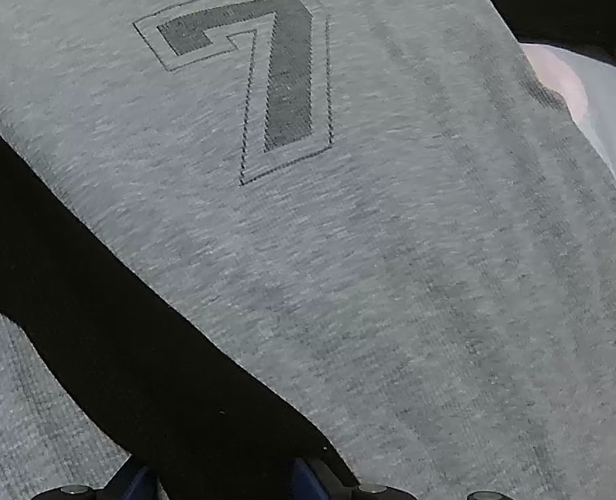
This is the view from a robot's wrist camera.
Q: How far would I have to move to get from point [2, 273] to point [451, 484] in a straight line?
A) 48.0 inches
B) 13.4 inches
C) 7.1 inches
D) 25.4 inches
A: C) 7.1 inches
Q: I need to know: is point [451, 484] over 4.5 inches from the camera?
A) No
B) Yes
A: B) Yes
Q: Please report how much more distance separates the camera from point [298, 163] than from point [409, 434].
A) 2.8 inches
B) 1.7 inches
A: B) 1.7 inches
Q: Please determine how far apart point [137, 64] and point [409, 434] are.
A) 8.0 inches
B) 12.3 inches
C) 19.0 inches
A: A) 8.0 inches
